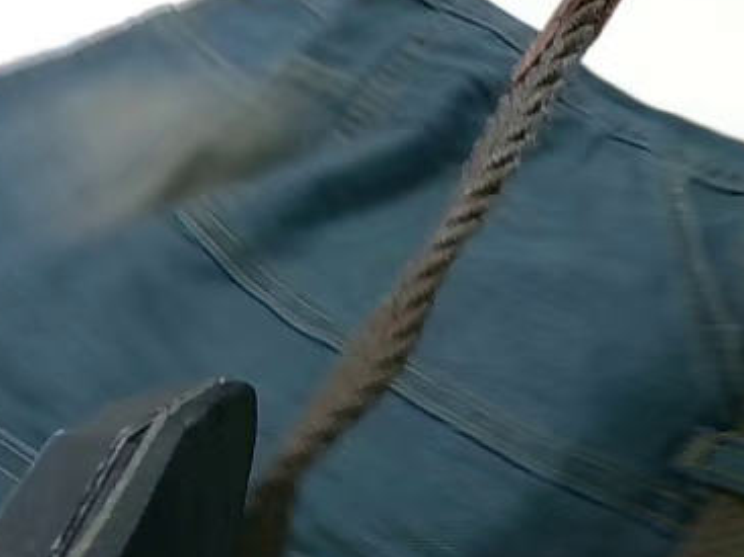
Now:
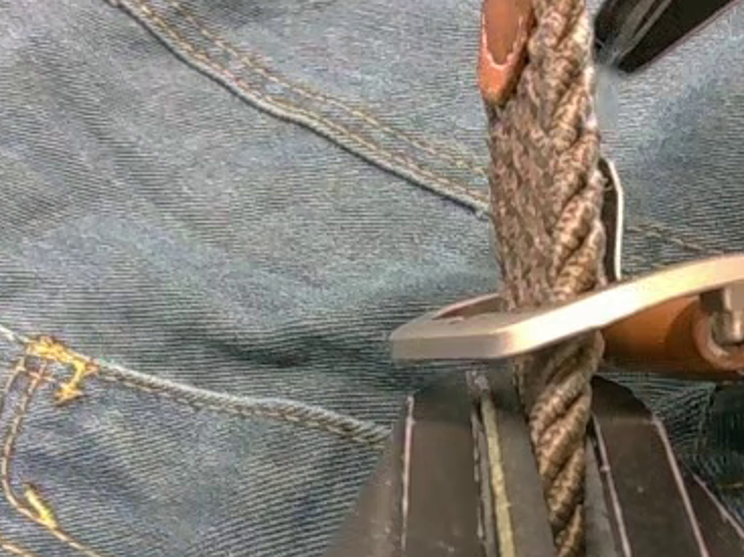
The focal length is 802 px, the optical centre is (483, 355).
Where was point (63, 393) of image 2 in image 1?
hidden
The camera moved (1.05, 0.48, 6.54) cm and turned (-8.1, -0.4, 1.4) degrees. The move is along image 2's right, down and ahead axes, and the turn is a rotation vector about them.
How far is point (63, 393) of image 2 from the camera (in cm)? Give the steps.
In image 1: hidden, so can't triangulate
Estimated depth ≈ 14.1 cm
